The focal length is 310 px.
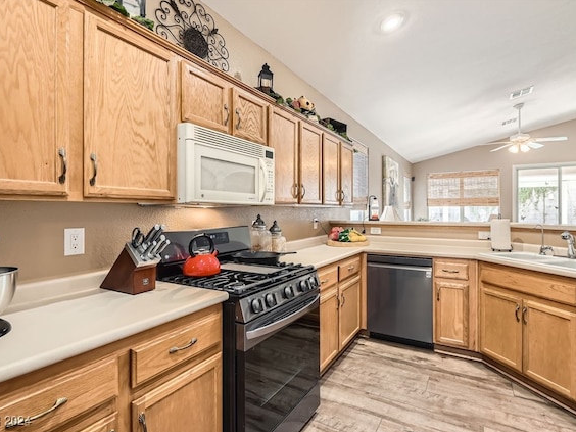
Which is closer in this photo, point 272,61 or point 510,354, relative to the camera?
point 510,354

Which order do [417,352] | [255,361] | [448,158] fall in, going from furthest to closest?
[448,158] → [417,352] → [255,361]

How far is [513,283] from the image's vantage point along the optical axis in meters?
2.31

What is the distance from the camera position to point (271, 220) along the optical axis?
291 centimetres

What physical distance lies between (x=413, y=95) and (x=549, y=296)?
2.90 metres

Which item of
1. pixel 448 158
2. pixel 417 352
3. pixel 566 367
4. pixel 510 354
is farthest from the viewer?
pixel 448 158

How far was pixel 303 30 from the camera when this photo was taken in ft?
8.28

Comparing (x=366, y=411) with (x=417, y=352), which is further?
(x=417, y=352)

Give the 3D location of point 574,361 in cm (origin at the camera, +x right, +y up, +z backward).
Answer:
(183, -93, -192)

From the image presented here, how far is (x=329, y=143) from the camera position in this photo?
3.14m

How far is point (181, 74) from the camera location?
5.32 feet

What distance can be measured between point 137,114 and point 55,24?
0.39m

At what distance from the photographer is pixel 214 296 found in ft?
4.54

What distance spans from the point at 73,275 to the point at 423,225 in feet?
10.5

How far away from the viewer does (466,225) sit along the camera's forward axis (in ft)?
10.5

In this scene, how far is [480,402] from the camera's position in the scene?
209 cm

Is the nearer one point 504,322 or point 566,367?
point 566,367

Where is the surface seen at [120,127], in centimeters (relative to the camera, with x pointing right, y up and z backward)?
(-71, 38, -135)

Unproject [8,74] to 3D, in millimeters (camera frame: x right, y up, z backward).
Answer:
(-898, 457, -1041)

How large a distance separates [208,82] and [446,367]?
112 inches

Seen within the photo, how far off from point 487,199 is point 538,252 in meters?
5.63

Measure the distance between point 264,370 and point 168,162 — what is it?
1.11m

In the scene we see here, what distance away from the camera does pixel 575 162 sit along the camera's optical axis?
257 inches
